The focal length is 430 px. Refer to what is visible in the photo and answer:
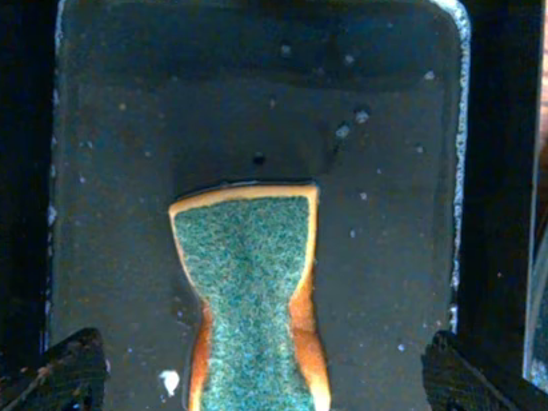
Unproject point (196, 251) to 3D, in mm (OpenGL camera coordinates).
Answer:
(-27, -16, -152)

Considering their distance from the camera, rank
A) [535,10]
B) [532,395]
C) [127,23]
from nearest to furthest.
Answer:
1. [532,395]
2. [535,10]
3. [127,23]

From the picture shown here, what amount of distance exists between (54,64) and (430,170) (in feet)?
0.531

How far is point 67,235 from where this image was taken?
0.579 feet

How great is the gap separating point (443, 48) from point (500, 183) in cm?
6.2

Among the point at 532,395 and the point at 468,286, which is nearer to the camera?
the point at 532,395

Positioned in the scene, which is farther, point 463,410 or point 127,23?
point 127,23

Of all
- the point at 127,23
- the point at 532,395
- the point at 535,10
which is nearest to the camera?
the point at 532,395

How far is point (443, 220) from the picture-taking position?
0.186 m

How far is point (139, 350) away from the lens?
0.592 ft

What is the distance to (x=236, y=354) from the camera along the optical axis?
0.155m

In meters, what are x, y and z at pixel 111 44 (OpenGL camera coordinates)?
(-0.067, 0.066, -0.175)

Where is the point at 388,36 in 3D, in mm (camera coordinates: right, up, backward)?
(48, 71, -182)

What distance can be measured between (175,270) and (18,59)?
0.322 feet

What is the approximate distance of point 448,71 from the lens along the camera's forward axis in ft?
0.601

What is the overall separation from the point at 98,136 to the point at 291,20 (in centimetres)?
9.3

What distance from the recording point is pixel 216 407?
15.6 centimetres

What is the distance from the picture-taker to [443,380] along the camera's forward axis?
87 mm

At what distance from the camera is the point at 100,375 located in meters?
0.098

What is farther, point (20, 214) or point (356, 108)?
point (356, 108)

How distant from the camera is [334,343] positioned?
0.185 meters

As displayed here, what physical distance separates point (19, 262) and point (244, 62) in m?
0.117
